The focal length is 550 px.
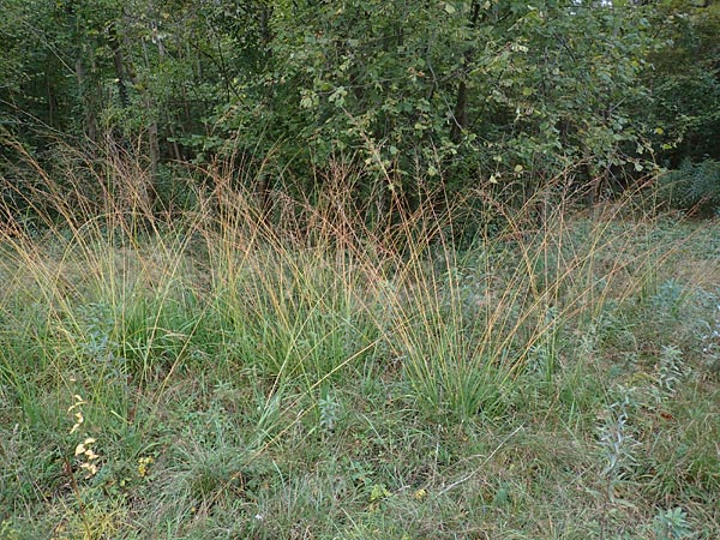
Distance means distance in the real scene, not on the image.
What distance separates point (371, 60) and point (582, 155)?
214 cm

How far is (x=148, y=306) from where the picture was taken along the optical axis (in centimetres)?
302

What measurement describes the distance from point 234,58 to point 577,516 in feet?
18.3

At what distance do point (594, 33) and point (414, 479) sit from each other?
363 centimetres

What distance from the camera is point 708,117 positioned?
9.27 metres

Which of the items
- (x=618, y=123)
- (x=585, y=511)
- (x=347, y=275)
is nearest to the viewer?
(x=585, y=511)

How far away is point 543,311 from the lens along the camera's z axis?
2.90 metres

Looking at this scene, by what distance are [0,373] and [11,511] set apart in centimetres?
85

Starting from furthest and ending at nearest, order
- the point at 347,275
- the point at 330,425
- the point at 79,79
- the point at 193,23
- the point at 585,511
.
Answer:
the point at 79,79
the point at 193,23
the point at 347,275
the point at 330,425
the point at 585,511

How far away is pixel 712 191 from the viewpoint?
8.40m

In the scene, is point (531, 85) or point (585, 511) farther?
point (531, 85)

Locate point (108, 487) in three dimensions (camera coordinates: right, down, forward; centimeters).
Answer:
(-93, 80, 205)

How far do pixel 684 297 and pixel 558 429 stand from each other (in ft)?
5.44

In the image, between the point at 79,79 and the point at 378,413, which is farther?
the point at 79,79

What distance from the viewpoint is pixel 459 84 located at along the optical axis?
4.80 meters

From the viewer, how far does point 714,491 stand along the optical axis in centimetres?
200

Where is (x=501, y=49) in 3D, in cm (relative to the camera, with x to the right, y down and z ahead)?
(96, -149, 376)

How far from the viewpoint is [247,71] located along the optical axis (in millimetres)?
5906

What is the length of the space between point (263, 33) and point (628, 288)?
170 inches

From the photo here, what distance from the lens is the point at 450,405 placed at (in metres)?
2.44

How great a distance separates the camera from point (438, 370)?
100.0 inches

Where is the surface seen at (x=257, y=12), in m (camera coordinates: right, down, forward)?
(-1.05, -2.63, 5.67)
